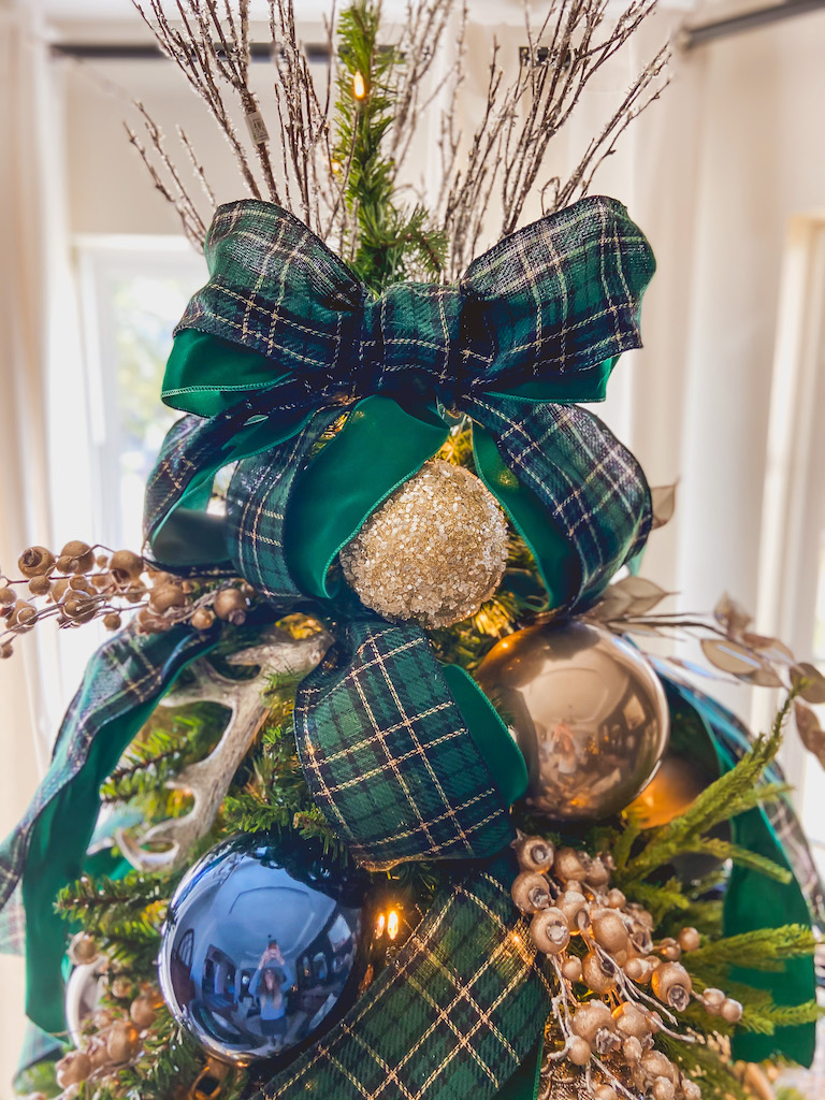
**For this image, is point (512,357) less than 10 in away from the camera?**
Nope.

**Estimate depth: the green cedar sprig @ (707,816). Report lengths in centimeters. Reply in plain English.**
The distance from the camera to the green cedar sprig @ (707,816) is 60.1 cm.

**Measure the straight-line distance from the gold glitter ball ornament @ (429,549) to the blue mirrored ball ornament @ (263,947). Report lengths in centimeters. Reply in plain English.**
Between the gold glitter ball ornament @ (429,549) and the blue mirrored ball ornament @ (263,947), the distance is 24.0 cm.

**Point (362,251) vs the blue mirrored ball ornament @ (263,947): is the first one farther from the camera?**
Yep.

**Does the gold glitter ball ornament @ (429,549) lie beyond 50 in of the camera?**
Nope.

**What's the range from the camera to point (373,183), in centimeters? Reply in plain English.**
The depth of point (373,183) is 63.7 cm.

